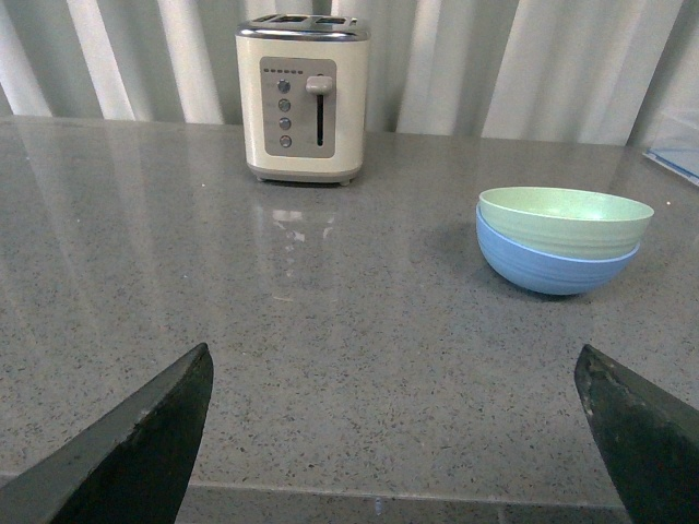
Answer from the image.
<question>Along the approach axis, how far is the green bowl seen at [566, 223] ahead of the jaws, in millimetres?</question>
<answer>About 208 mm.</answer>
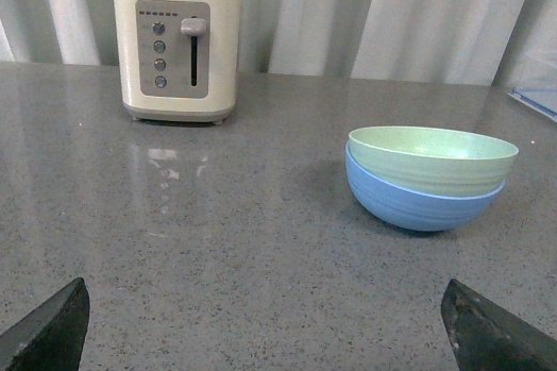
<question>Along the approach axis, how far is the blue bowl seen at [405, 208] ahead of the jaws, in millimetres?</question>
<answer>About 216 mm.</answer>
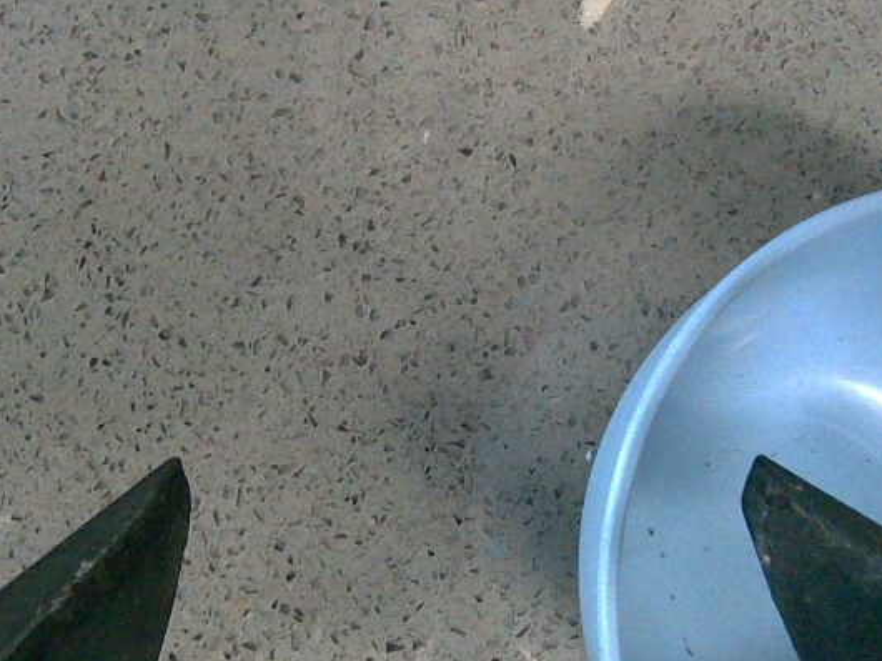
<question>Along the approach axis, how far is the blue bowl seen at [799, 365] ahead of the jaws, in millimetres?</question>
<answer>About 53 mm.</answer>
